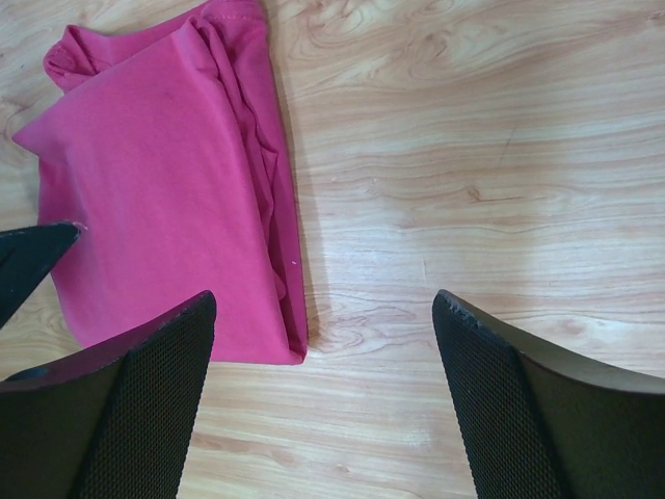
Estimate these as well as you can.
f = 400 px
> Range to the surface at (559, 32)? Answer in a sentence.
The surface at (559, 32) sits 0.175 metres from the camera.
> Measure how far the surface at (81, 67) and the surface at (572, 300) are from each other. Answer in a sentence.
Between the surface at (81, 67) and the surface at (572, 300), the distance is 0.344 metres.
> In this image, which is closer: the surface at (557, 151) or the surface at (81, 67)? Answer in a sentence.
For the surface at (557, 151) versus the surface at (81, 67), closer to the camera is the surface at (557, 151).
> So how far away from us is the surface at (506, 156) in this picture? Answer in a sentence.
The surface at (506, 156) sits 0.195 metres from the camera.
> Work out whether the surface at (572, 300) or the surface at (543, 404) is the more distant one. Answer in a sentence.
Out of the surface at (572, 300) and the surface at (543, 404), the one further from the camera is the surface at (572, 300).
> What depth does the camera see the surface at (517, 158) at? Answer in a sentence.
The surface at (517, 158) appears at a camera distance of 0.193 metres.
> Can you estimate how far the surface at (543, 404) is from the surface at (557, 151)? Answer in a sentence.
The Euclidean distance from the surface at (557, 151) to the surface at (543, 404) measures 0.148 metres.
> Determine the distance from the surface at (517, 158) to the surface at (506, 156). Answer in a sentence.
As the crow flies, the surface at (517, 158) to the surface at (506, 156) is 0.005 metres.
